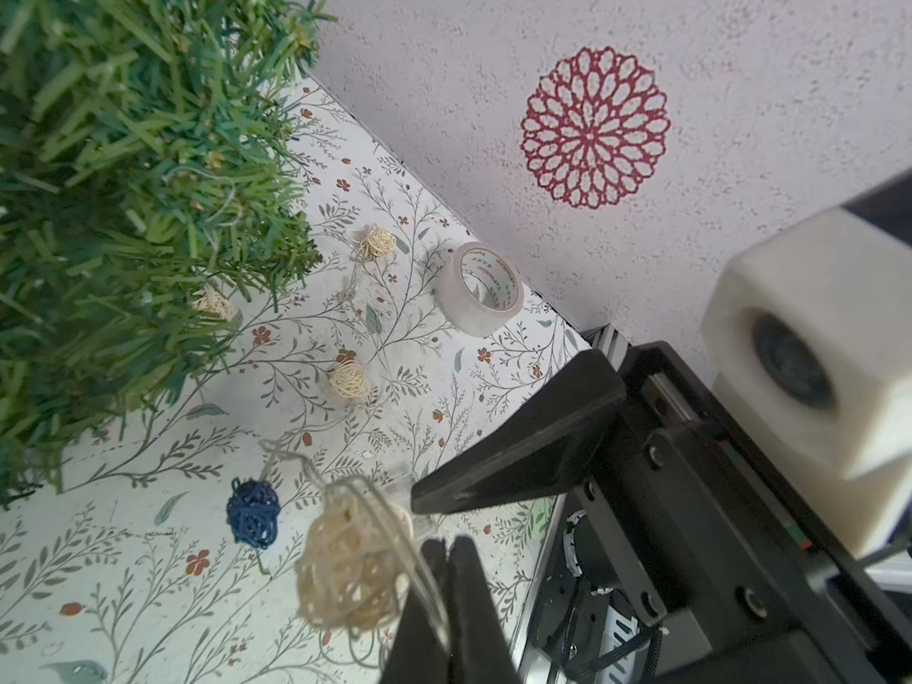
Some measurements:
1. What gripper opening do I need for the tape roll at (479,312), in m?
0.090 m
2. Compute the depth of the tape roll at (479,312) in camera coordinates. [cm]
44.9 cm
